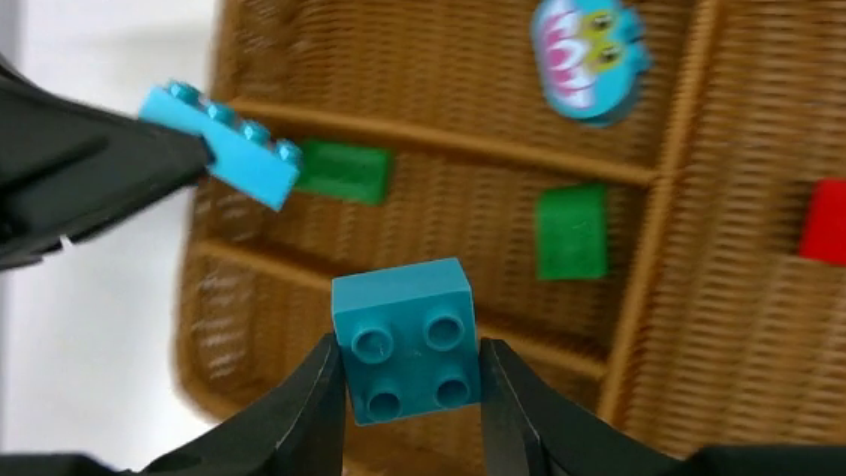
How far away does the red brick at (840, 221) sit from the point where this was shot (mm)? I'd estimate 222 millimetres.
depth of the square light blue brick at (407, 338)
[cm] The square light blue brick at (407, 338) sits about 13 centimetres away.
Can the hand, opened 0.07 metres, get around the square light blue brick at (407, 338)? Yes.
